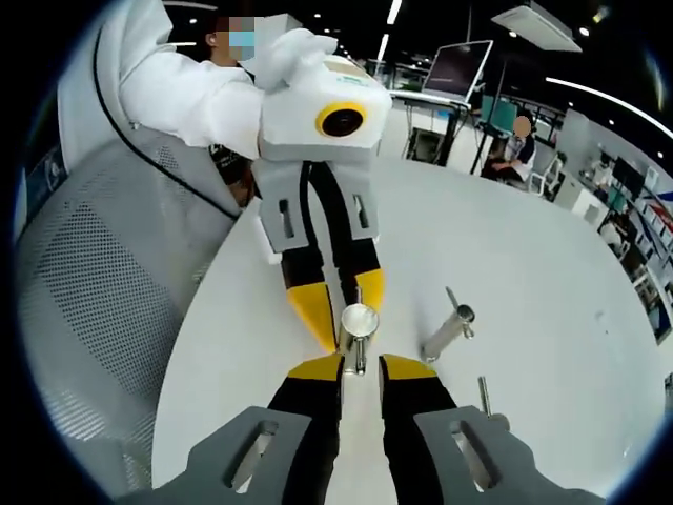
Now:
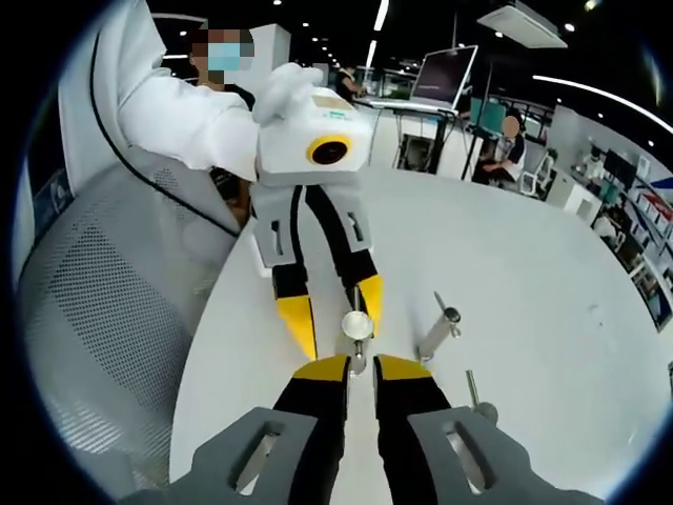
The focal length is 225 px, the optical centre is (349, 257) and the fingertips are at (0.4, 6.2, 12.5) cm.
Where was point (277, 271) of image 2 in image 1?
[288, 256]
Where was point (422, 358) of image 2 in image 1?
[427, 358]
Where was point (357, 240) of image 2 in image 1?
[361, 227]
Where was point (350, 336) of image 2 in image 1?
[350, 332]
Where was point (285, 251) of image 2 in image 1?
[296, 234]
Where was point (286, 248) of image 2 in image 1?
[297, 230]
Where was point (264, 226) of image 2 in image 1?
[270, 206]
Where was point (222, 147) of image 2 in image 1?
[221, 122]
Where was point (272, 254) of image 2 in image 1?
[281, 237]
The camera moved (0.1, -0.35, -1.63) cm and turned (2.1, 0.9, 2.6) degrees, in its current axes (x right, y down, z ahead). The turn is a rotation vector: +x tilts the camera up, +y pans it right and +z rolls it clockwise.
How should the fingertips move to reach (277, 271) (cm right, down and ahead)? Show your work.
In image 1: (288, 256)
Lens distortion: small
With the camera's turn undone = (288, 256) rotated by (-2.1, -0.9, -2.6) degrees = (284, 267)
Parallax in x = 284 - 277 = 7 px, too small to triangulate
Estimated depth ≈ 14.3 cm
Right of the camera ≈ -4.8 cm
Down from the camera ≈ 0.9 cm
Offset = (right, down, depth) - fingertips = (-4.8, 0.9, 14.3) - (0.4, 6.2, 12.5) = (-5.2, -5.3, 1.8) cm
Between the fingers? no
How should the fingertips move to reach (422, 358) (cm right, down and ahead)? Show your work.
In image 1: (427, 358)
Lens distortion: too large to triangulate
Estimated depth ≈ 17.0 cm
Right of the camera ≈ 6.1 cm
Down from the camera ≈ 8.5 cm
Offset = (right, down, depth) - fingertips = (6.1, 8.5, 17.0) - (0.4, 6.2, 12.5) = (5.7, 2.3, 4.5) cm
Between the fingers? no
